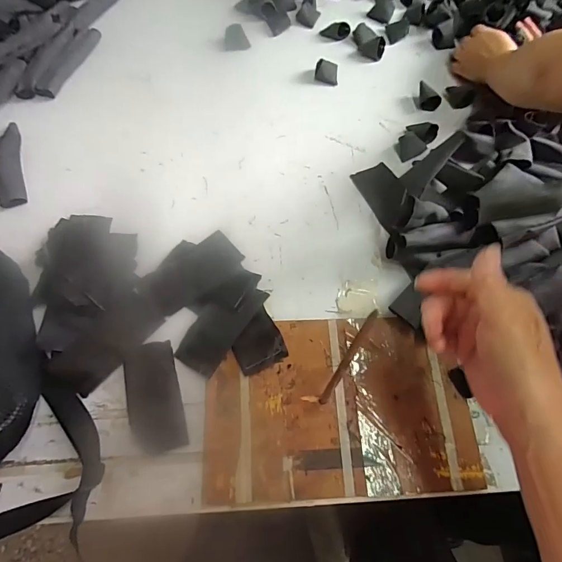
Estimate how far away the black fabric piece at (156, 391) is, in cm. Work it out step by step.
Endpoints: (144, 343), (163, 453)
Physical size ≈ 11.6 cm
Apparent size = √((163 - 144)² + (453 - 343)²) = 112 px
Focal length ≈ 390 px
Depth = focal length × physical size / apparent size = 390 × 11.6 / 112 = 40.4 cm
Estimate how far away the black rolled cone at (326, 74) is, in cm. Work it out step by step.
Endpoints: (325, 59), (325, 84)
Physical size ≈ 4.0 cm
Apparent size = 84 - 59 = 25 px
Depth = focal length × physical size / apparent size = 390 × 4.0 / 25 = 62.4 cm
